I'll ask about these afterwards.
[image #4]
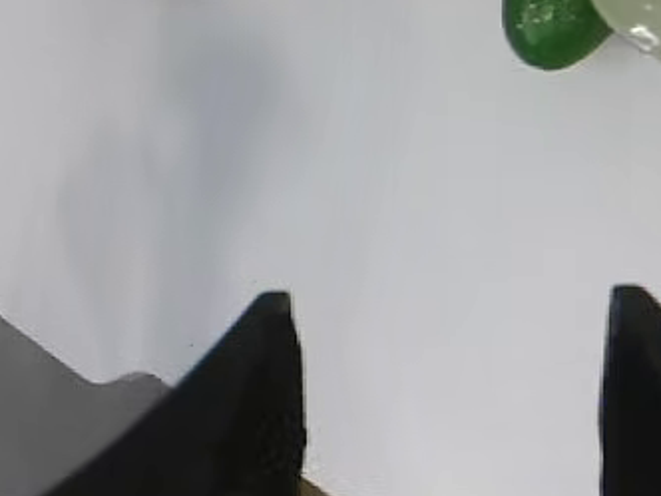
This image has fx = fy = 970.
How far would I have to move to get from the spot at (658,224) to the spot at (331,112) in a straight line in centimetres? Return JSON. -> {"result_cm": 16.1}
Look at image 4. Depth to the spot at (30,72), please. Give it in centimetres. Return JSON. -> {"result_cm": 61.5}
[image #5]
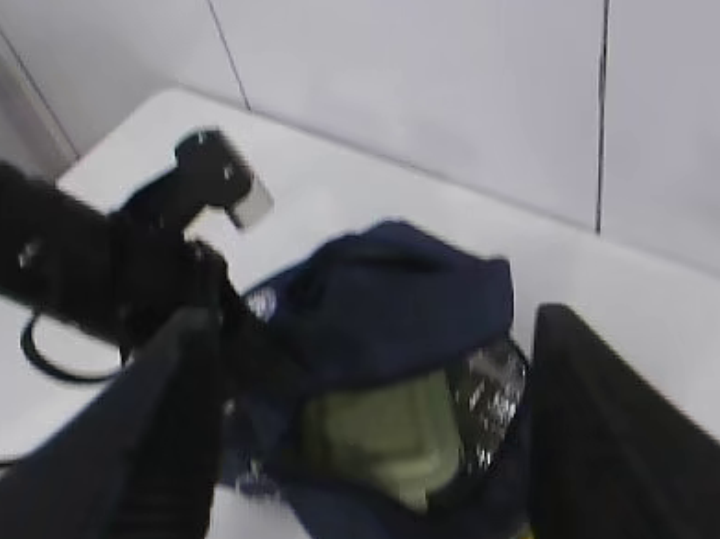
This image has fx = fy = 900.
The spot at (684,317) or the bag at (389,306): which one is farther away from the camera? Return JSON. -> {"result": "spot at (684,317)"}
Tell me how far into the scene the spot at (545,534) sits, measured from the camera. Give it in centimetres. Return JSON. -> {"result_cm": 11.0}
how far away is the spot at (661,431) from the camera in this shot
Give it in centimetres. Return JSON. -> {"result_cm": 8.8}
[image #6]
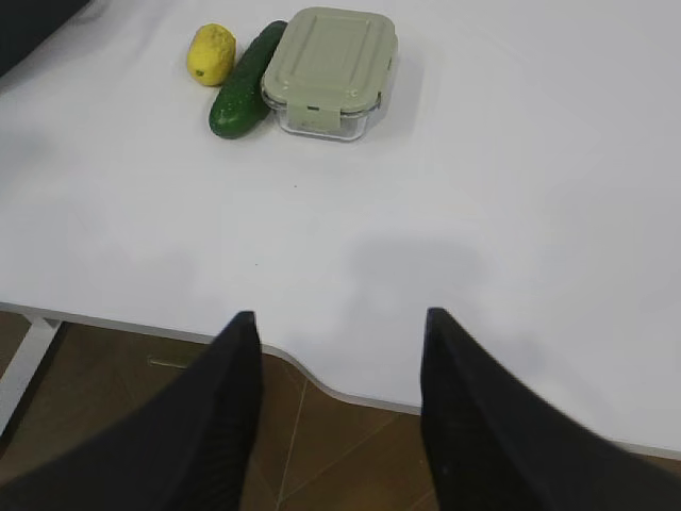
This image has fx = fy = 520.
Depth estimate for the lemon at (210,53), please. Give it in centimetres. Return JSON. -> {"result_cm": 49.8}
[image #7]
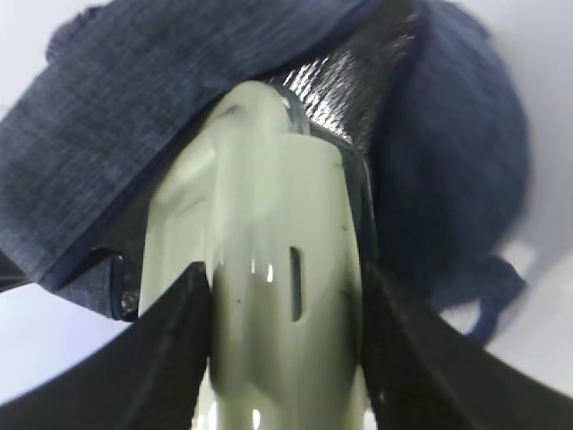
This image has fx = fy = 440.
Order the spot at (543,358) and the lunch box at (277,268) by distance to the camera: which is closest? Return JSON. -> {"result": "lunch box at (277,268)"}
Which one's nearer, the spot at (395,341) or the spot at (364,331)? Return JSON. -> {"result": "spot at (395,341)"}
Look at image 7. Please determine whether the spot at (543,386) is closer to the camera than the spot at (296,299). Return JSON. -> {"result": true}
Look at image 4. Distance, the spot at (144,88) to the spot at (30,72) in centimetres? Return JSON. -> {"result_cm": 12.9}
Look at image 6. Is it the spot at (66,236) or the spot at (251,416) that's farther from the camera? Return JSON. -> {"result": "spot at (66,236)"}
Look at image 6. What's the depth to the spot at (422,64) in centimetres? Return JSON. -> {"result_cm": 54.3}
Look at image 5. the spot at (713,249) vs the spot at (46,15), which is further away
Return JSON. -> {"result": "spot at (46,15)"}
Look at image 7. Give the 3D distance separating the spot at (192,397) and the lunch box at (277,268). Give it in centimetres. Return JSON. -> {"result_cm": 3.4}
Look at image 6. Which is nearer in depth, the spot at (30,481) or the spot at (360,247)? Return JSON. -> {"result": "spot at (30,481)"}
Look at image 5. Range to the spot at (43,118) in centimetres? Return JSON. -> {"result_cm": 132.1}
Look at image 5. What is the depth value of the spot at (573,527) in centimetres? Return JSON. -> {"result_cm": 9.9}
